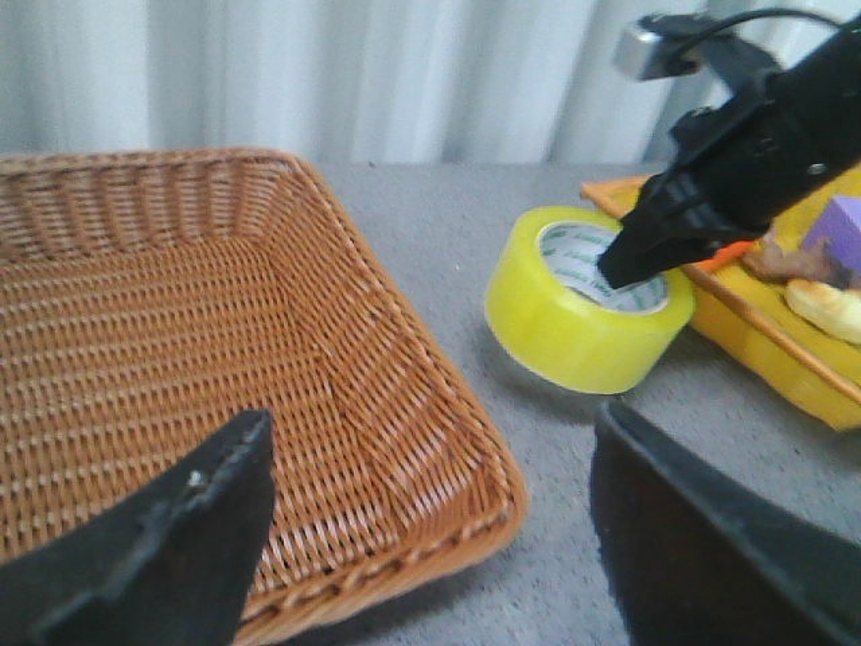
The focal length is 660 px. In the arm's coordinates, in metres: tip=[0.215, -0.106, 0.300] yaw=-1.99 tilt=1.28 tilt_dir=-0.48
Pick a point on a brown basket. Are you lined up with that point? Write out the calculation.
Brown basket: at (183, 290)
Where the gripper would land, going straight down: below the picture
Error right in the picture ≈ -0.114 m
Error up in the picture ≈ 0.255 m
Picture right, in the arm's axes = (cos(yaw), sin(yaw)) = (cos(-1.99), sin(-1.99)) = (-0.407, -0.913)
Picture up, in the arm's axes = (-sin(yaw), cos(yaw)) = (0.913, -0.407)
Move = error right * picture right + error up * picture up = -0.114 * (-0.407, -0.913) + 0.255 * (0.913, -0.407) = (0.279, 0.000) m
Goal = tip + move = (0.215, -0.106) + (0.279, 0.000) = (0.494, -0.106) m
Length of the move = sqrt(0.279^2 + 0.000^2) = 0.279 m
Lined up (within 0.02 m)? 0.279 >= 0.02, so no
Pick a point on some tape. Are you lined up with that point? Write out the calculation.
Tape: at (593, 337)
Where the gripper would land, going straight down: below the picture
Error right in the picture ≈ 0.118 m
Error up in the picture ≈ 0.197 m
Picture right, in the arm's axes = (cos(yaw), sin(yaw)) = (cos(-1.99), sin(-1.99)) = (-0.407, -0.913)
Picture up, in the arm's axes = (-sin(yaw), cos(yaw)) = (0.913, -0.407)
Move = error right * picture right + error up * picture up = 0.118 * (-0.407, -0.913) + 0.197 * (0.913, -0.407) = (0.132, -0.188) m
Goal = tip + move = (0.215, -0.106) + (0.132, -0.188) = (0.347, -0.294) m
Length of the move = sqrt(0.132^2 + (-0.188)^2) = 0.230 m
Lined up (within 0.02 m)? 0.230 >= 0.02, so no
